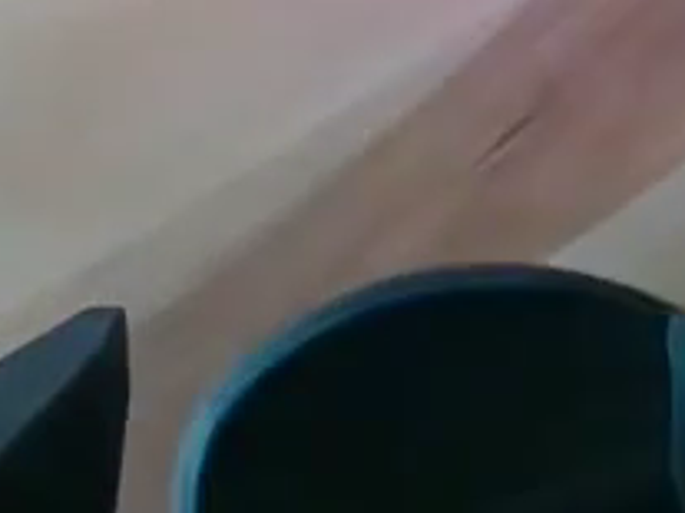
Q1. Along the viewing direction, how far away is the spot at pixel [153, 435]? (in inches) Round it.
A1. 7 inches or so.

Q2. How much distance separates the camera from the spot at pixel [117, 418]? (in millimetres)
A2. Looks like 99 millimetres.

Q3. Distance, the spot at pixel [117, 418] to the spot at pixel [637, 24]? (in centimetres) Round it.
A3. I get 15 centimetres.

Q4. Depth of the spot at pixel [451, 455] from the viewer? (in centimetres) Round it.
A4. 18 centimetres or so.

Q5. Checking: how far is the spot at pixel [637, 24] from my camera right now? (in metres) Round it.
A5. 0.21 metres from the camera.

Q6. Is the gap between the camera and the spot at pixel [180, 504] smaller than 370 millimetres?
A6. Yes.

